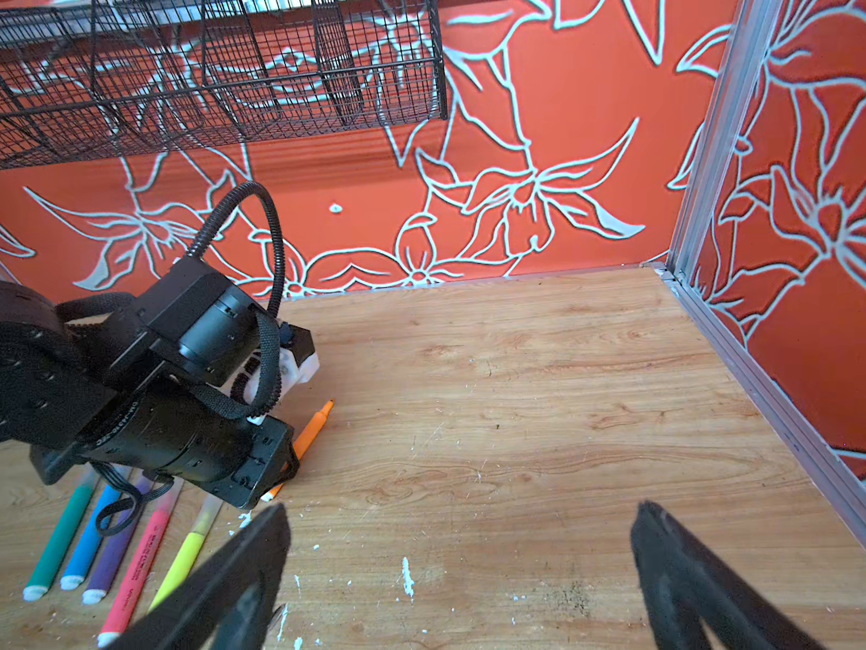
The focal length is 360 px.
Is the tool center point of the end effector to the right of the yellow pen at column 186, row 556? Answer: Yep.
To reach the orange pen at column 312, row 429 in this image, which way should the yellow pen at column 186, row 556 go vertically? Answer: Up.
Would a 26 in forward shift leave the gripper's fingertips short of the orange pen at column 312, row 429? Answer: Nope.
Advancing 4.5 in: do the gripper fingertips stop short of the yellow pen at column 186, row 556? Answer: Yep.
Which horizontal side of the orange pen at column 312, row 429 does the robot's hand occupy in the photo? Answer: Right.
